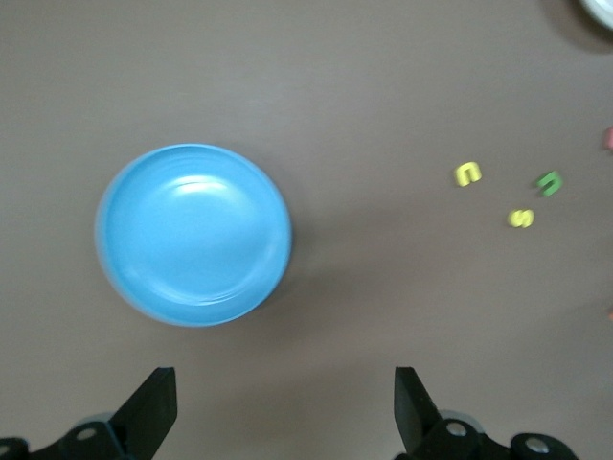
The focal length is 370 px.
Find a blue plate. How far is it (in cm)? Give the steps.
Pixel: (194, 227)
Edge pixels: (193, 145), (193, 326)
Span in pixels = 326 - 145 = 181 px
Physical span ≈ 19.7 cm
Distance = focal length * physical span / span in pixels = 370 * 19.7 / 181 = 40.3 cm
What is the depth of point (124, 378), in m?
0.438
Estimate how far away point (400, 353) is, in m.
0.468
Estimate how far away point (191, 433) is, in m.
0.460
